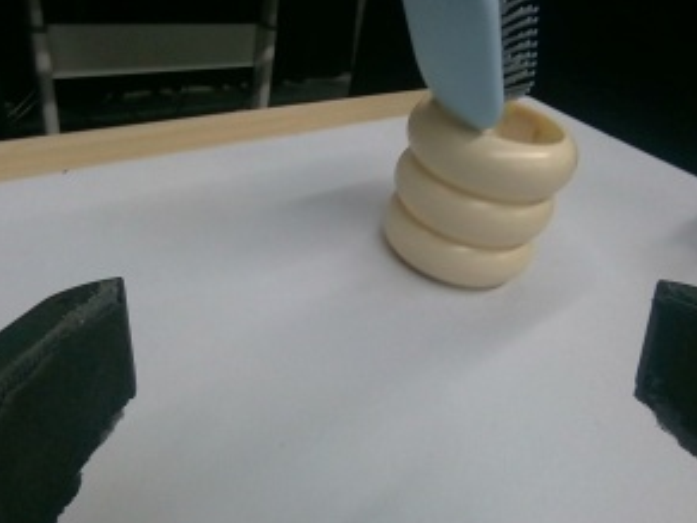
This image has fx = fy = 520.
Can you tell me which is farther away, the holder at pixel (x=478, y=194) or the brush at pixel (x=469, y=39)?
The holder.
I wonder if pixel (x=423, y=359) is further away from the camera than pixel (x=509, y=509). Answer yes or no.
yes
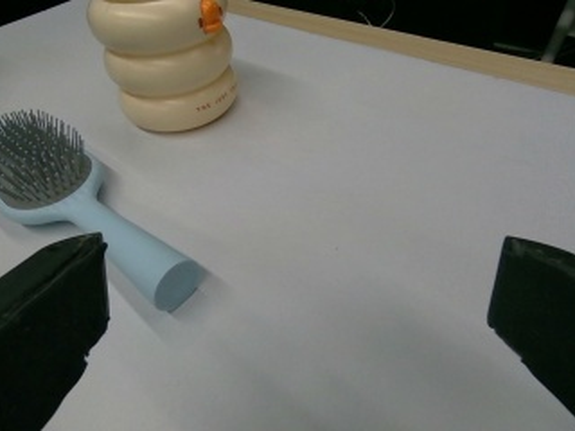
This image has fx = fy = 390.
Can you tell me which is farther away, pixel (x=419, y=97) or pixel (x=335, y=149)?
Pixel (x=419, y=97).
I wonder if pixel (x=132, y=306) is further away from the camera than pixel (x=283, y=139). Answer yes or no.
no
